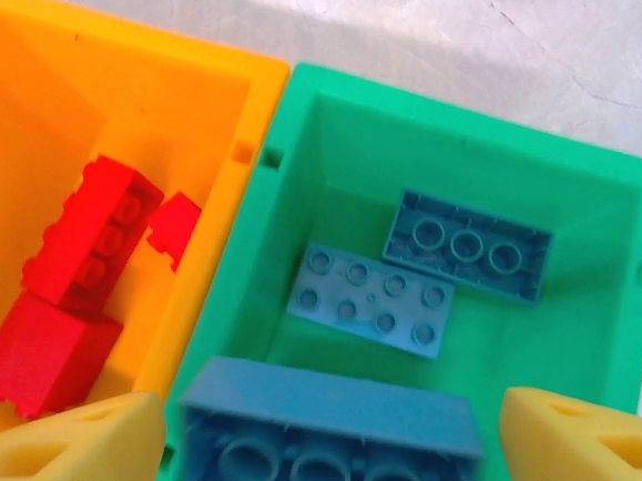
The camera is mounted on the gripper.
**Question:** what is distance of the green bin at pixel [339, 136] to the camera
Measure in millimetres.
**Answer:** 157 millimetres.

**Question:** what is distance between point [551, 166] and the green bin at pixel [339, 136]
Measure in millimetres.
**Answer:** 70 millimetres.

**Question:** Depth to point [315, 180], please. Measure in millimetres.
**Answer:** 177 millimetres.

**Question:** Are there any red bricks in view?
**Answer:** Yes, there are red bricks in view.

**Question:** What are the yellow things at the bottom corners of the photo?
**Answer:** They are the fingers of a gripper.

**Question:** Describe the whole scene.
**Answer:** Two open bins, one orange and one green, sit side by side on a pale surface. The orange bin holds red toy bricks and the green one has blue bricks in it. At the bottom, another blue brick is close to the camera between two yellow gripper fingers.

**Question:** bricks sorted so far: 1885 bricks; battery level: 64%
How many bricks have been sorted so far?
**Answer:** So far, 1885 bricks have been sorted.

